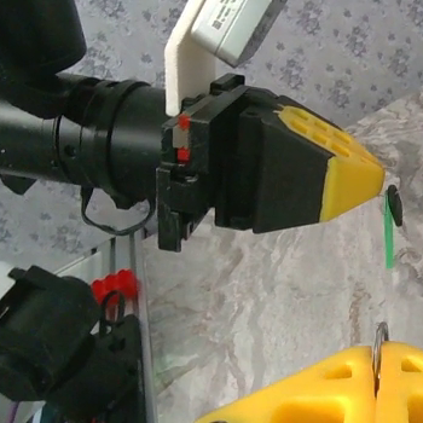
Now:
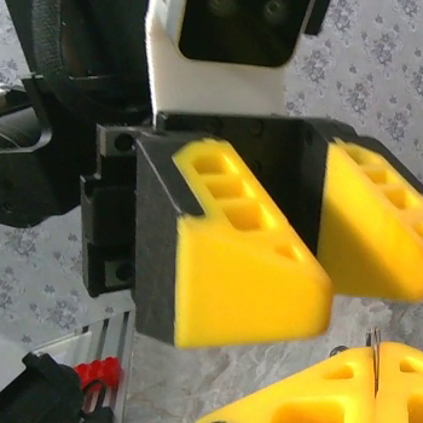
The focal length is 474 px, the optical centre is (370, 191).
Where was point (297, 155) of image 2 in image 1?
moved
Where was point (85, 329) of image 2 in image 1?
[93, 250]
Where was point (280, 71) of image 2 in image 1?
moved
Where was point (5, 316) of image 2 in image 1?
[8, 249]
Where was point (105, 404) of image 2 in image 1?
[128, 312]
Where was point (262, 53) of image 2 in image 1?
moved
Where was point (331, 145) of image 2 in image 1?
moved
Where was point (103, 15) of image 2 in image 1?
out of view
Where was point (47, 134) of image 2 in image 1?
out of view
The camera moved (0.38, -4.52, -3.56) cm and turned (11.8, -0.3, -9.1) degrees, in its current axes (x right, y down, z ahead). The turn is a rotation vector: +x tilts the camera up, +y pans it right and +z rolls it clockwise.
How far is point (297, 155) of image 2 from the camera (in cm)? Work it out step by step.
Match in image 1: it moved, so can't triangulate
Depth by eye ≈ 18.2 cm
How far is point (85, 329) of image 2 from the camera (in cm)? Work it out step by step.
Match in image 1: (93, 250)
Lens distortion: small
Corrected for the turn = (93, 250) rotated by (-11.8, 0.3, 9.1) degrees = (72, 305)
Disparity in y = 305 − 329 = -24 px
Pixels from centre = 305 − 191 = 114 px
Depth = (focal length × move down − pixels from centre × move ahead) / disparity = (474 × (-4.52) − 114 × (-3.56)) / (-24) = (-2142.48 − (-405.84)) / (-24) = -1736.64 / (-24) = 72.4 cm
